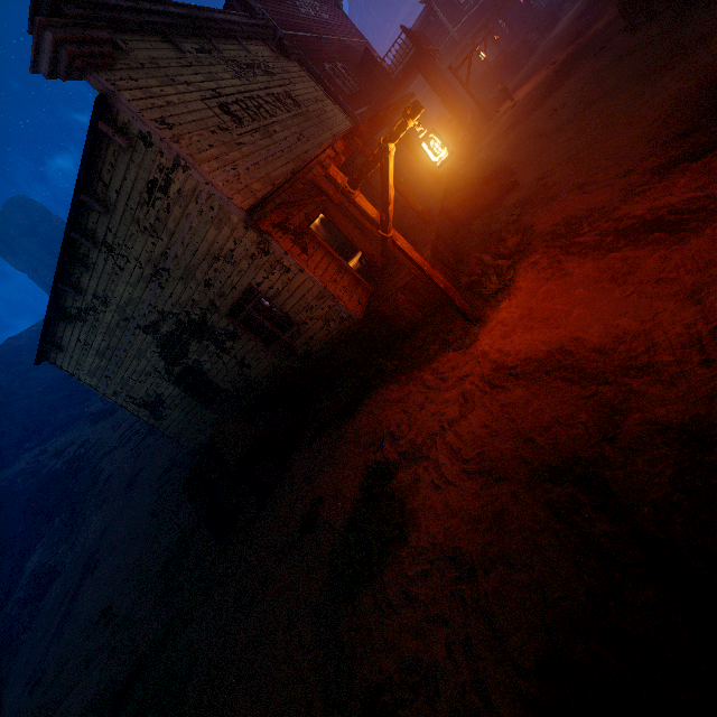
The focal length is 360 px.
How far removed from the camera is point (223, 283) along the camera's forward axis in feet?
27.7

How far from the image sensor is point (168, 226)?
7.82 m

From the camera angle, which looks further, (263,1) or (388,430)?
(263,1)

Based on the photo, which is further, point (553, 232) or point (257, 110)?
point (257, 110)

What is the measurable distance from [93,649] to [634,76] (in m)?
20.7

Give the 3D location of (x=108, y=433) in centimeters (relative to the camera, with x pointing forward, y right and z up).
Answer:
(2703, -1888, -562)

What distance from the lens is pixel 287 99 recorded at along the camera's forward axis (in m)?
11.3

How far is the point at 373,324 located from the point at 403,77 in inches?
676

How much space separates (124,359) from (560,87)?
56.1 feet

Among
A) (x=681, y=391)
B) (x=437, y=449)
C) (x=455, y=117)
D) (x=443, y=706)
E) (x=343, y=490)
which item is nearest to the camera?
(x=443, y=706)

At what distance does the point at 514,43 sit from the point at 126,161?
3488cm

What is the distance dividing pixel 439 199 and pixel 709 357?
861 centimetres

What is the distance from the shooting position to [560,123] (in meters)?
9.85

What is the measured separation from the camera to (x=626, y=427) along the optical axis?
3.05 meters

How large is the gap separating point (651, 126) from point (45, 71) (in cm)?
1025

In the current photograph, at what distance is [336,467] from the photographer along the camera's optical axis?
660 centimetres

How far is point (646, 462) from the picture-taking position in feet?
9.09

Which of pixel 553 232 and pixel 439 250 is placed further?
pixel 439 250

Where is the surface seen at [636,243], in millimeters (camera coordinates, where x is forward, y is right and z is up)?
(4449, 3455, 1425)

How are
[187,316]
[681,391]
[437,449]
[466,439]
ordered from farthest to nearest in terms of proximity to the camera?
1. [187,316]
2. [437,449]
3. [466,439]
4. [681,391]

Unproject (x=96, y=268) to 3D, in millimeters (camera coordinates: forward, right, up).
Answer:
(9102, -6641, 2290)

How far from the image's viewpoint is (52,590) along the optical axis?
66.3 ft

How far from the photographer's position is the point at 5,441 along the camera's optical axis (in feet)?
120
